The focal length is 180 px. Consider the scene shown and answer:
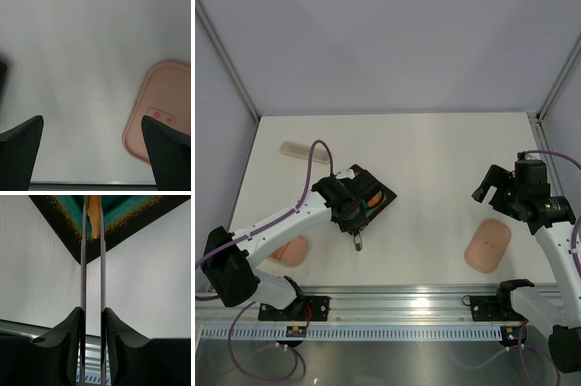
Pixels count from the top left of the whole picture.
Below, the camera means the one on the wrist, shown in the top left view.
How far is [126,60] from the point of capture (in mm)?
307

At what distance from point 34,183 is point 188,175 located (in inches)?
18.54

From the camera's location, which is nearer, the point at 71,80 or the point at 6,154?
the point at 6,154

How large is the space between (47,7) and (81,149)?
0.984 ft

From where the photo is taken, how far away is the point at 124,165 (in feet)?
1.127

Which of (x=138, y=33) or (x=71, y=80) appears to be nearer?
(x=138, y=33)

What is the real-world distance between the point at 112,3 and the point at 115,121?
20.9 centimetres

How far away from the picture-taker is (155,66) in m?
0.290

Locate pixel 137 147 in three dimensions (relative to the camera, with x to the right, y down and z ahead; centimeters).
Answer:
(7.8, 9.6, 32.4)

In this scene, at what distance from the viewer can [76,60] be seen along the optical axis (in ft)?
1.122

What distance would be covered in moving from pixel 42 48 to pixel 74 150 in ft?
0.752

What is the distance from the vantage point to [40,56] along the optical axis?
37.1 cm

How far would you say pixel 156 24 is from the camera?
0.919ft

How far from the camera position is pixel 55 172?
414 millimetres

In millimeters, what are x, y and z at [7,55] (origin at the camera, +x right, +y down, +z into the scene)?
(-207, -93, 405)

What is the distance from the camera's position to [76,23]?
32.9cm

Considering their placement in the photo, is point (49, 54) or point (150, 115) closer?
point (150, 115)

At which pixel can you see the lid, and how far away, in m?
(168, 110), 0.294 m
